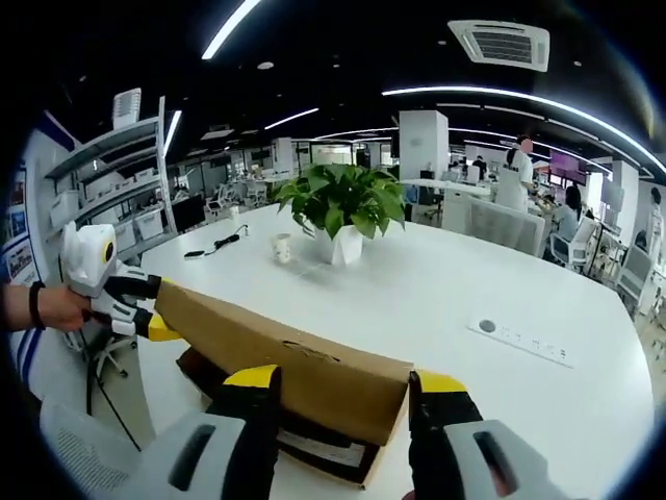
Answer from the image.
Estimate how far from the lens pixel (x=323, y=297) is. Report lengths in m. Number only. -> 0.520
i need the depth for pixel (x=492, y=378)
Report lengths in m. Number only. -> 0.274
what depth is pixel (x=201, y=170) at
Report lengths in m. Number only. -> 4.816
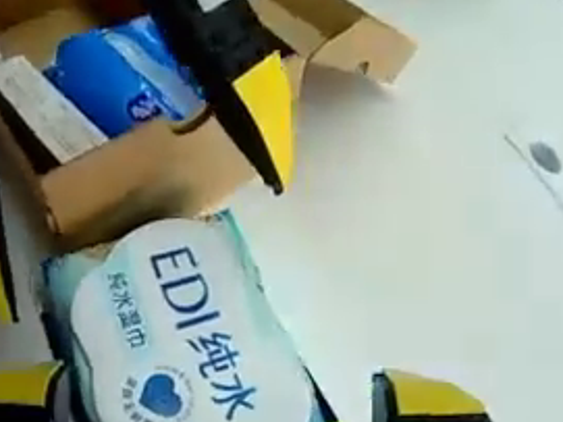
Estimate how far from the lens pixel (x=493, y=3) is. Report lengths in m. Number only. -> 0.579
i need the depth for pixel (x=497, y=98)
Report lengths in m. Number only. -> 0.408
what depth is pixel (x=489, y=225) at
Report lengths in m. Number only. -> 0.304
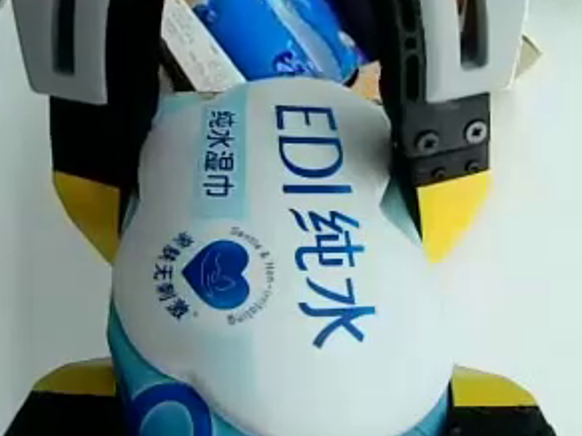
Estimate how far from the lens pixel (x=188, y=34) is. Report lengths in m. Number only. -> 0.227
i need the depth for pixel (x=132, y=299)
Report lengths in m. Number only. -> 0.082
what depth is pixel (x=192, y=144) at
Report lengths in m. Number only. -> 0.104
